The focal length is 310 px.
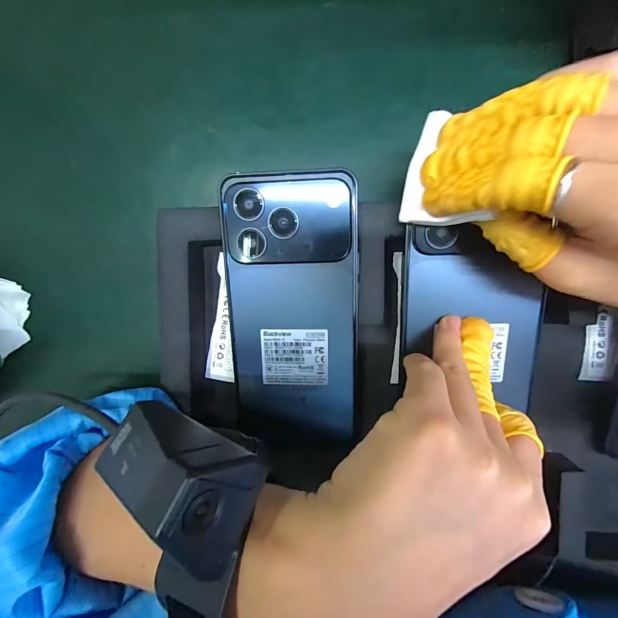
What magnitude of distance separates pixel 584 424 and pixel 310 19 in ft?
1.016

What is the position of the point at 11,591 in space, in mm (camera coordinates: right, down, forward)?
(-109, 104, 116)

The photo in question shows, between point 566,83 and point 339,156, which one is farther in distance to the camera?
point 339,156

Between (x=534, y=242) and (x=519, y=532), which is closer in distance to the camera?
(x=519, y=532)

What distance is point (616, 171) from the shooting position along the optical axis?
0.309 ft

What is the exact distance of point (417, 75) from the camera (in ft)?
0.667

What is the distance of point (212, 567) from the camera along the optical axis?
0.281 feet

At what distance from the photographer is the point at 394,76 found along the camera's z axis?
20.4cm

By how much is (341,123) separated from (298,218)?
89 millimetres

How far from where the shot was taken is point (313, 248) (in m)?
0.173

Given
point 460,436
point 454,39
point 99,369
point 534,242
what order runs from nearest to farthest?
1. point 460,436
2. point 534,242
3. point 454,39
4. point 99,369

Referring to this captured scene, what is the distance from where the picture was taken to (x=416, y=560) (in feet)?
0.323

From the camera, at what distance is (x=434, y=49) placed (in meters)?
0.201

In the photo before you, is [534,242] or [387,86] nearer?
[534,242]

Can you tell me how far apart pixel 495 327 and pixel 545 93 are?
110 mm

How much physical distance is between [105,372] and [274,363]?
0.197m

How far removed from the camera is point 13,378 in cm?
22.1

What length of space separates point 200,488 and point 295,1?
0.273 meters

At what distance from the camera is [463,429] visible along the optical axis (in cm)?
11.1

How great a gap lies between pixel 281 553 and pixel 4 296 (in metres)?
0.255

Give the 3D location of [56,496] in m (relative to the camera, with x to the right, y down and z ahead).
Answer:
(-0.113, 0.084, 0.141)

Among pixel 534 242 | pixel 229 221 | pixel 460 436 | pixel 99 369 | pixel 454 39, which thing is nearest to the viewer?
pixel 460 436

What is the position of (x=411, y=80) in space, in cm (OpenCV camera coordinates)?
(6.6, -14.8, 20.4)
